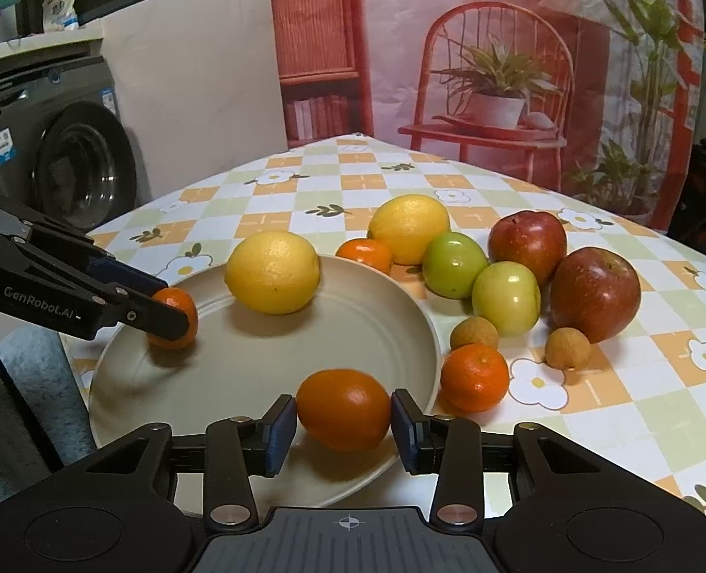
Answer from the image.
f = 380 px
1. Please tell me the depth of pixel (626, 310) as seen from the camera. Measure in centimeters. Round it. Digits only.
19
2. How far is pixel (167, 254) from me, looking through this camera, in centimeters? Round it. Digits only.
35
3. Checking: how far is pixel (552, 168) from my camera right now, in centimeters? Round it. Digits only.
92
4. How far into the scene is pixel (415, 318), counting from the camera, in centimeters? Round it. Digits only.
22
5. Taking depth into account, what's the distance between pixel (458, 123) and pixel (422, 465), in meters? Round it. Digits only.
0.94
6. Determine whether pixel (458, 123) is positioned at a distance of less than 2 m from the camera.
Yes.
